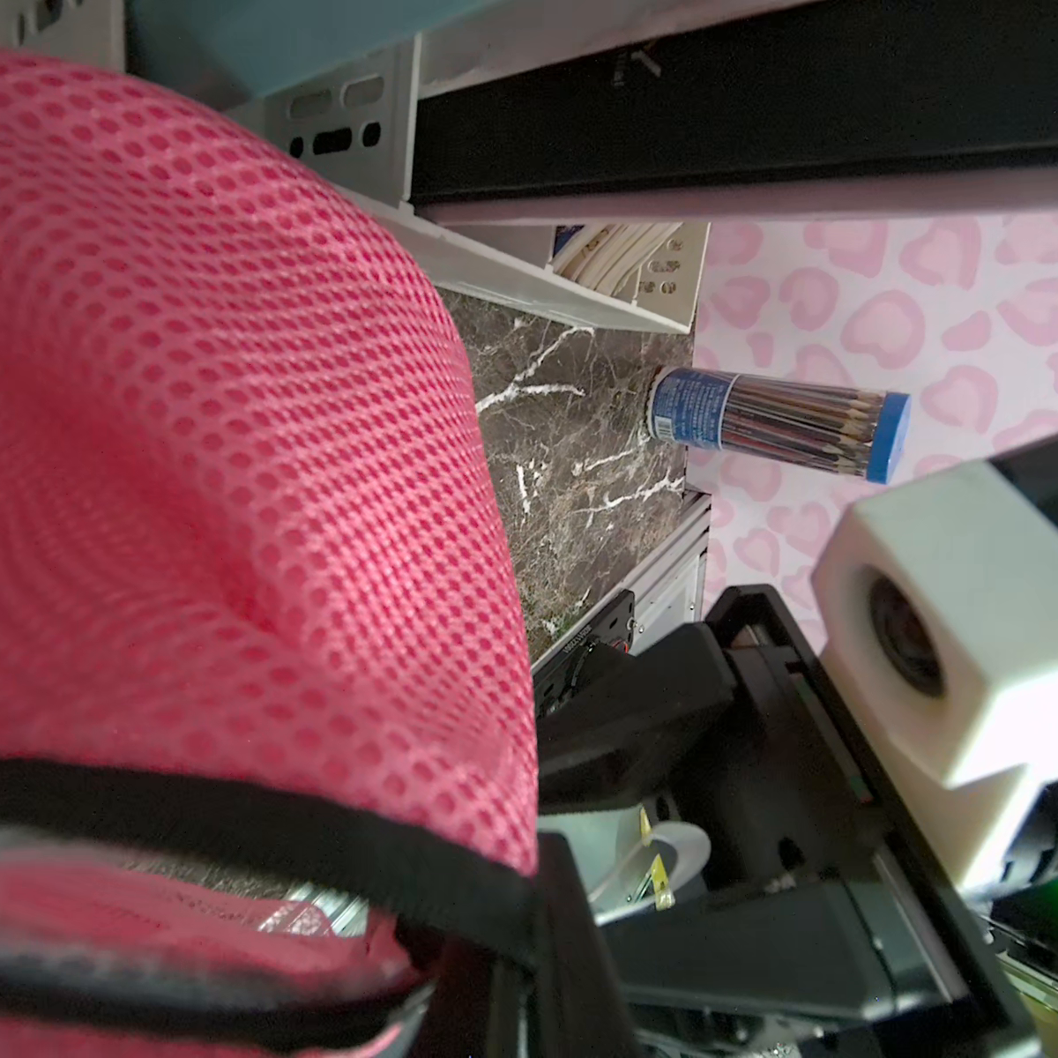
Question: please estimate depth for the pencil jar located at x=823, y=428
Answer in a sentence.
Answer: The distance between the camera and the pencil jar located at x=823, y=428 comes out to 472 mm.

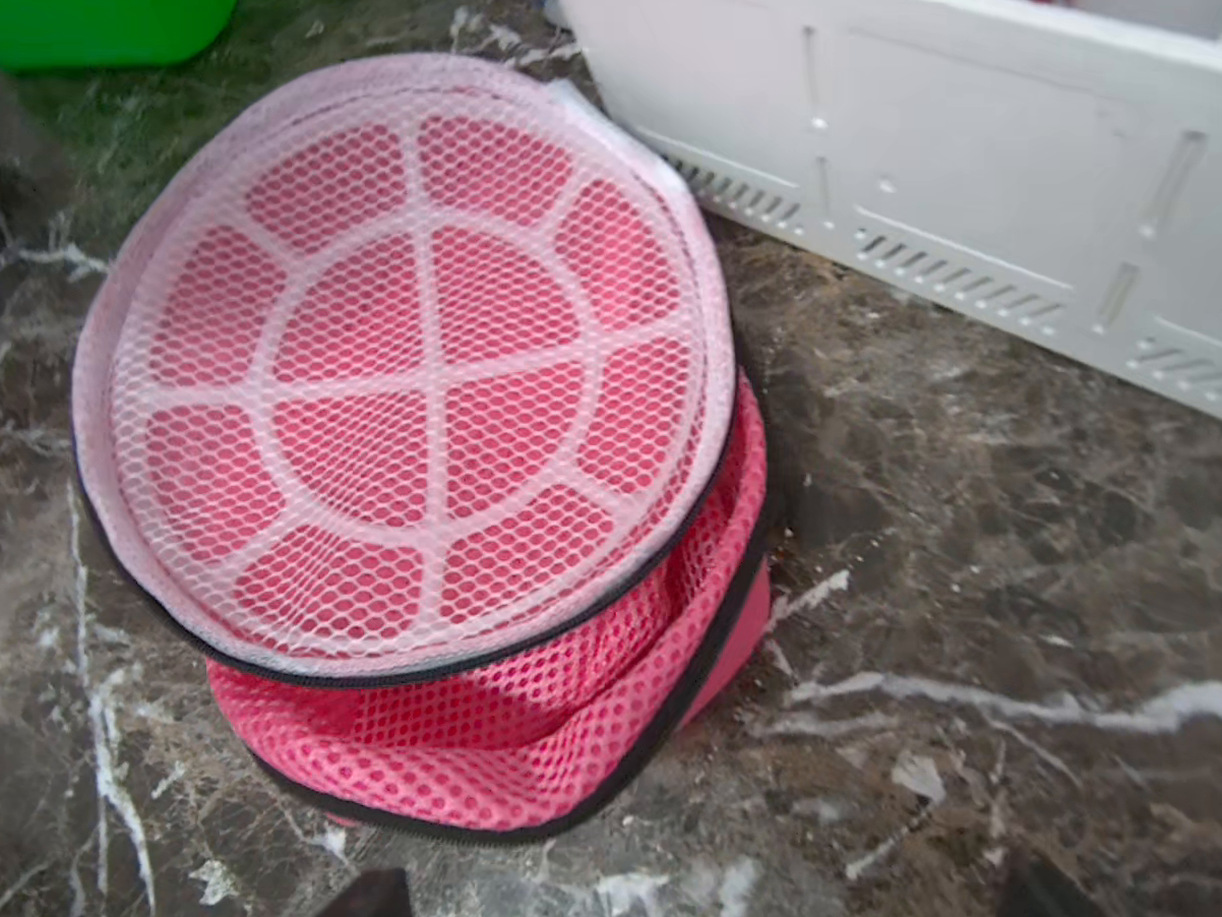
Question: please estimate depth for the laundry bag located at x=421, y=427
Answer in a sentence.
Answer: The distance between the camera and the laundry bag located at x=421, y=427 comes out to 192 mm.

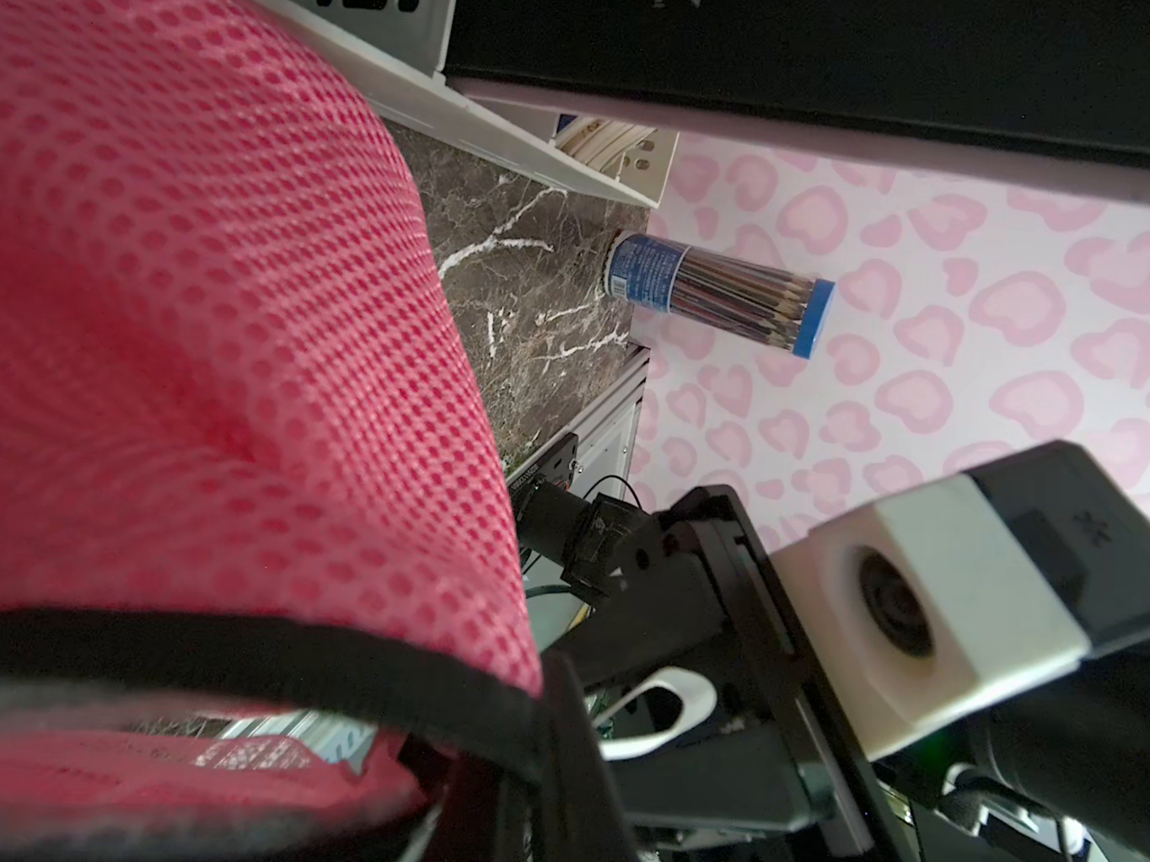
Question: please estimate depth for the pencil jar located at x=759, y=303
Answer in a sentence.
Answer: The distance between the camera and the pencil jar located at x=759, y=303 comes out to 505 mm.

